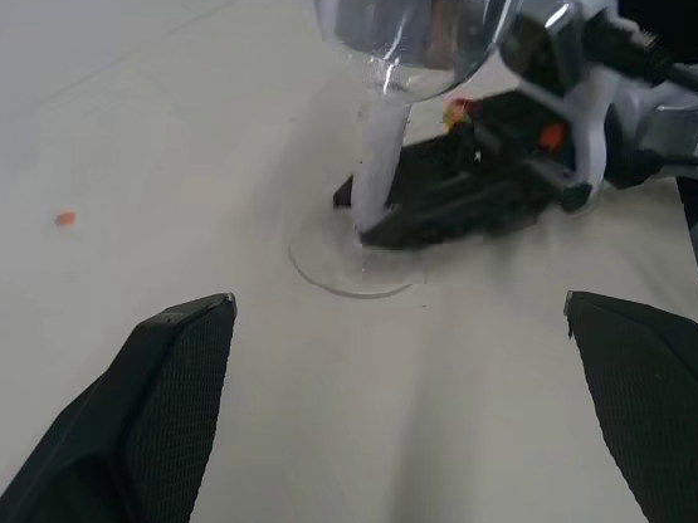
Question: Where along the depth axis is pixel x=547, y=112, counting from the camera?
Answer: about 22.0 centimeters

Question: Camera-to-pixel x=177, y=318 range?
Answer: about 8.1 centimeters

Question: Tell me the distance from the viewpoint to pixel x=472, y=218.
Answer: about 22.0 centimeters

Question: Quick one: pixel x=167, y=465 nearer the lens than pixel x=654, y=270? Return a boolean.
Answer: true

